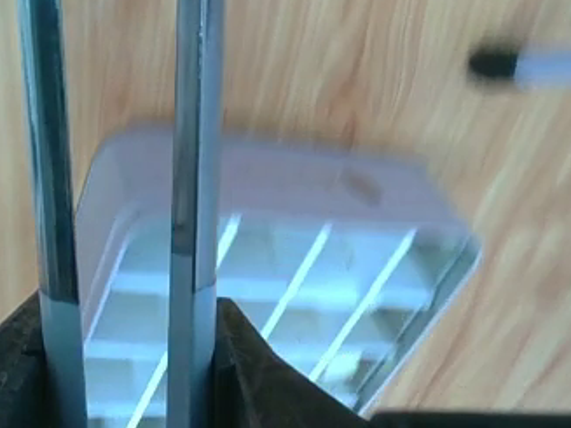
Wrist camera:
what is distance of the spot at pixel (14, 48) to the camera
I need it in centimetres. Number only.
27.6
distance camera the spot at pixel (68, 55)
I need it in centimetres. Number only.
28.5
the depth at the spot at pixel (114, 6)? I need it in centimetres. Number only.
28.0
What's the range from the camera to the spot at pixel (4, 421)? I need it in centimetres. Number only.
7.9
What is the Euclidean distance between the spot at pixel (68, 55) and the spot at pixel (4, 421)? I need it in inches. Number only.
9.1
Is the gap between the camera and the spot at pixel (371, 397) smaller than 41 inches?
yes
